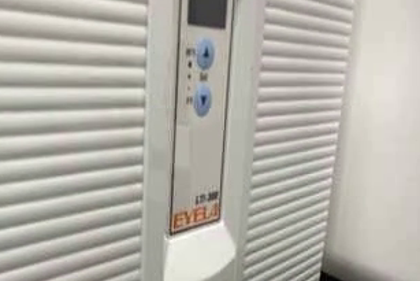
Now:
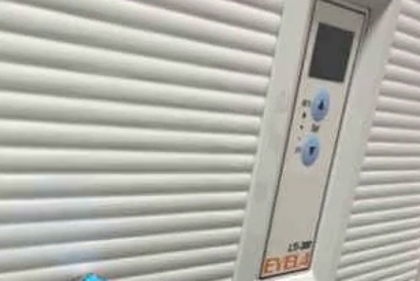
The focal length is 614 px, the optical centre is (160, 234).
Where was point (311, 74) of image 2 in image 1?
[190, 22]
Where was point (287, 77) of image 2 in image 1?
[166, 26]
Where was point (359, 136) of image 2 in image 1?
[249, 82]
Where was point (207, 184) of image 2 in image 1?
[98, 142]
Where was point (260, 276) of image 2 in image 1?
[170, 231]
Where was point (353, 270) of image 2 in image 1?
[264, 217]
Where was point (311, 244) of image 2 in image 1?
[218, 195]
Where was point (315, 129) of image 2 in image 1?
[203, 78]
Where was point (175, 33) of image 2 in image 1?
out of view
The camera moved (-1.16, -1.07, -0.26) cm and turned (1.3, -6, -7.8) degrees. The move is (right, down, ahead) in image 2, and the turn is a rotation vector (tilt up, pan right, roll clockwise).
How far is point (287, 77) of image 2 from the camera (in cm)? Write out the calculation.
Same point in image 1: (166, 26)
Lens distortion: small
Corrected for the turn = (166, 26) rotated by (-1.3, 6, 7.8) degrees = (258, 47)
Shift in y = 47 - 77 = -30 px
Pixels from centre = 47 - 234 = -187 px
Depth = (focal length × move down - pixels from centre × move ahead) / shift = (614 × (-1.07) - (-187) × (-0.26)) / (-30) = (-656.98 - 48.62) / (-30) = -705.6 / (-30) = 23.5 cm
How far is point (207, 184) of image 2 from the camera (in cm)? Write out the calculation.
Same point in image 1: (98, 142)
Lens distortion: small
Corrected for the turn = (98, 142) rotated by (-1.3, 6, 7.8) degrees = (174, 153)
Shift in x = 174 - 207 = -33 px
Pixels from centre = 174 - 160 = 14 px
Depth = (focal length × move right - pixels from centre × move ahead) / shift = (614 × (-1.16) - 14 × (-0.26)) / (-33) = (-712.24 - (-3.64)) / (-33) = -708.6 / (-33) = 21.5 cm
